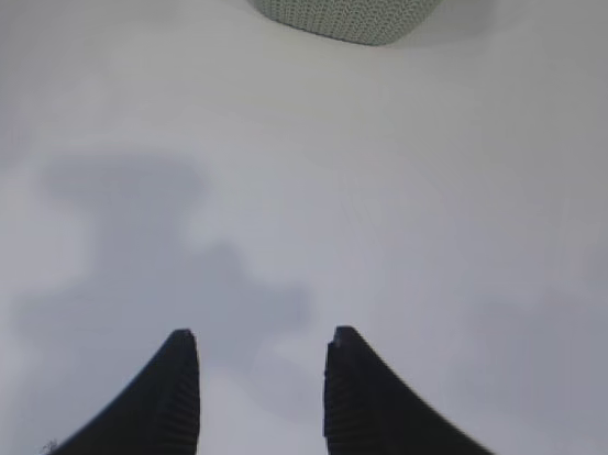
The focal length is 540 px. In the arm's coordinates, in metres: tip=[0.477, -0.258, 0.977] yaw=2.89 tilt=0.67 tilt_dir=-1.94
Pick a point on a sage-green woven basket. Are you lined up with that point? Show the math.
Sage-green woven basket: pixel (366, 15)
Spot straight below the gripper: (222, 354)
Offset right in the image ≈ 0.092 m
Offset up in the image ≈ 0.213 m
Image right, in the arm's axes = (cos(yaw), sin(yaw)) = (cos(2.89), sin(2.89)) = (-0.969, 0.249)
Image up, in the arm's axes = (-sin(yaw), cos(yaw)) = (-0.249, -0.969)
Move = offset right × image right + offset up × image up = 0.092 × (-0.969, 0.249) + 0.213 × (-0.249, -0.969) = (-0.142, -0.183) m
New position = tip + move = (0.477, -0.258) + (-0.142, -0.183) = (0.335, -0.441) m
Length of the move = √((-0.142)² + (-0.183)²) = 0.232 m
Lined up (within 0.02 m)? 0.232 ≥ 0.02, so no
